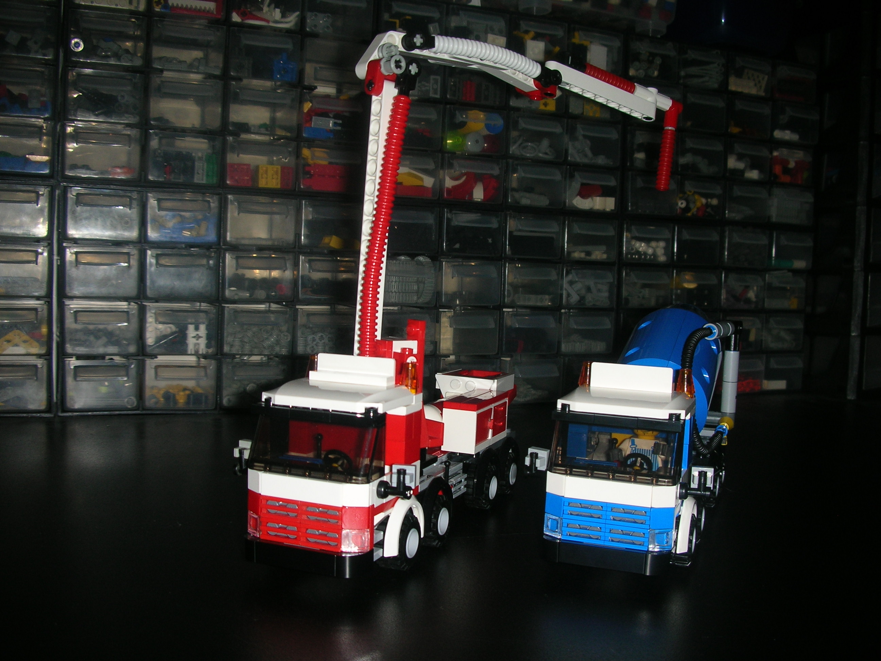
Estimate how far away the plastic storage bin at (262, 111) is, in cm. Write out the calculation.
Endpoints: (228, 108), (298, 108)
Physical size ≈ 6.1 cm
Size in the image = 298 − 228 = 70 px
Focal length ≈ 890 px
Distance = focal length × physical size / size in the image = 890 × 6.1 / 70 = 77.6 cm
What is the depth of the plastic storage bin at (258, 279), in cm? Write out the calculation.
Endpoints: (223, 275), (294, 275)
Physical size ≈ 5.7 cm
Size in the image = 294 − 223 = 71 px
Distance = focal length × physical size / size in the image = 890 × 5.7 / 71 = 71.5 cm
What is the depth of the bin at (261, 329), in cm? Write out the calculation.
Endpoints: (222, 329), (292, 329)
Physical size ≈ 6.1 cm
Size in the image = 292 − 222 = 70 px
Distance = focal length × physical size / size in the image = 890 × 6.1 / 70 = 77.6 cm
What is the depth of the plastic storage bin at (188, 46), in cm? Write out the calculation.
Endpoints: (151, 42), (224, 50)
Physical size ≈ 5.6 cm
Size in the image = √((224 − 151)² + (50 − 42)²) = 73 px
Distance = focal length × physical size / size in the image = 890 × 5.6 / 73 = 68.3 cm
